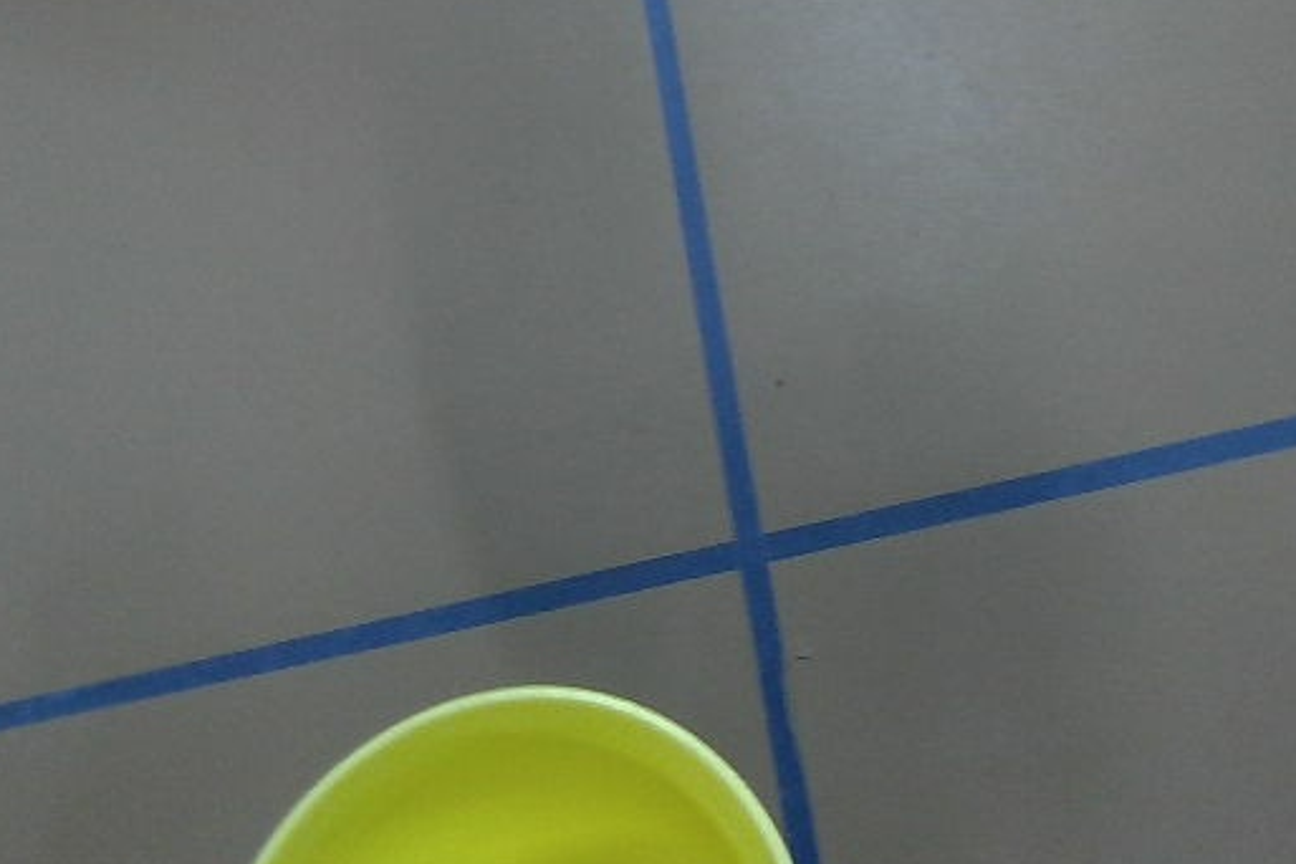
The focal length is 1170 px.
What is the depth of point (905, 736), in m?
0.385
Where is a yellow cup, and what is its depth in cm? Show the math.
Position in the image: (526, 809)
Edges: (294, 810), (761, 810)
Size in pixels = 761 - 294 = 467 px
Actual size ~ 7.7 cm
Distance = focal length * actual size / size in pixels = 1170 * 7.7 / 467 = 19.3 cm
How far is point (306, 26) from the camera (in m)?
0.505
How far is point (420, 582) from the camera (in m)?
0.430
